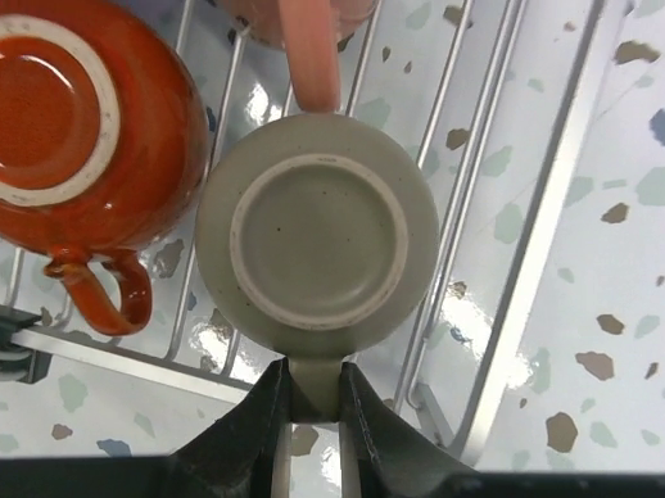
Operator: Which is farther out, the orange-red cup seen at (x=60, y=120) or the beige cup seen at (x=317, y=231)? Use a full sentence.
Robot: Depth comparison of the orange-red cup seen at (x=60, y=120) and the beige cup seen at (x=317, y=231): the farther is the orange-red cup.
